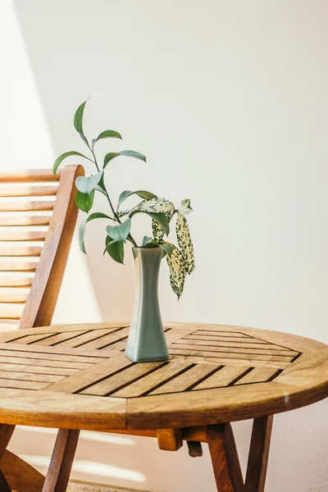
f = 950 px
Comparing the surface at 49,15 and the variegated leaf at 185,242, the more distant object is the surface at 49,15.
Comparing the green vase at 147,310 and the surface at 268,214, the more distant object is the surface at 268,214.
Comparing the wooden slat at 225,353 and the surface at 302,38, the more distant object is the surface at 302,38.
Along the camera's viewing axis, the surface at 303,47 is 231.8 centimeters out.
